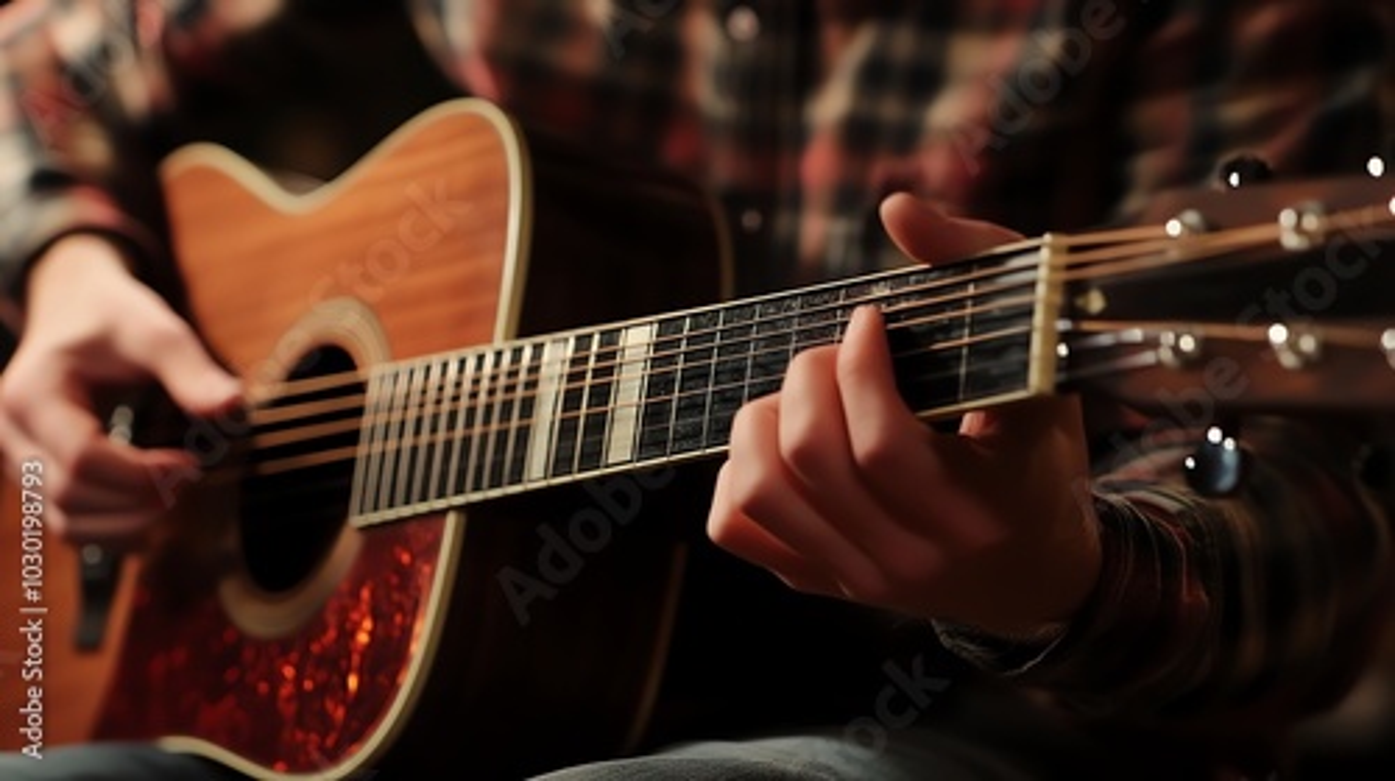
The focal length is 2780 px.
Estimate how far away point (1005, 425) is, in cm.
95.8
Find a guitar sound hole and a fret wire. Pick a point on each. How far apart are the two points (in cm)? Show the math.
Guitar sound hole: at (302, 469), depth ≈ 123.8 cm
Fret wire: at (428, 433), depth ≈ 115.8 cm
Difference across the image ≈ 6.6 cm
Depth difference = 123.8 − 115.8 = 8.0 cm
Total distance = √(difference across the image² + depth difference²) = √(6.6² + 8.0²) = 10.4 cm
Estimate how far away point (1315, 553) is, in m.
1.077
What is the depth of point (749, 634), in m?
1.195
